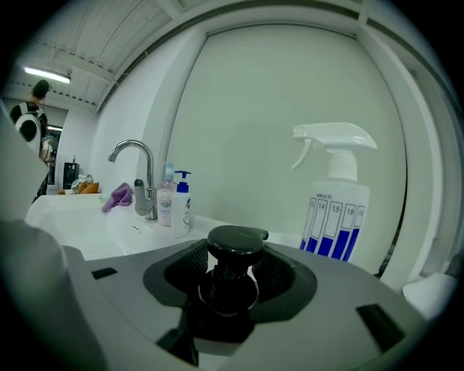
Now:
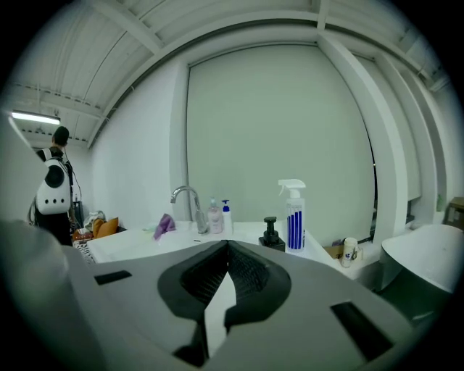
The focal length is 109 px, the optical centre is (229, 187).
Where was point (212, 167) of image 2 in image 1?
[198, 135]
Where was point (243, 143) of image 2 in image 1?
[247, 108]
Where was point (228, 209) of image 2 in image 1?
[186, 188]
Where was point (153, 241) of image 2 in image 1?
[101, 214]
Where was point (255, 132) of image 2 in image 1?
[266, 96]
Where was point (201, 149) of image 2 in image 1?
[192, 112]
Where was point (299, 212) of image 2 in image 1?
[352, 234]
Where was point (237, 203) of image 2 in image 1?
[219, 190]
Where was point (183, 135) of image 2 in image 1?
[177, 95]
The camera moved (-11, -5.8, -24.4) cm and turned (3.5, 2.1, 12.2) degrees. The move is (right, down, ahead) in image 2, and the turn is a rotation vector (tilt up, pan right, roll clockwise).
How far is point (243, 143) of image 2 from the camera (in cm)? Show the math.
In image 1: (247, 108)
Lens distortion: too large to triangulate
Depth ≈ 73.0 cm
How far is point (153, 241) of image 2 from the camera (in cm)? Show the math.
In image 1: (101, 214)
Lens distortion: too large to triangulate
Depth ≈ 52.9 cm
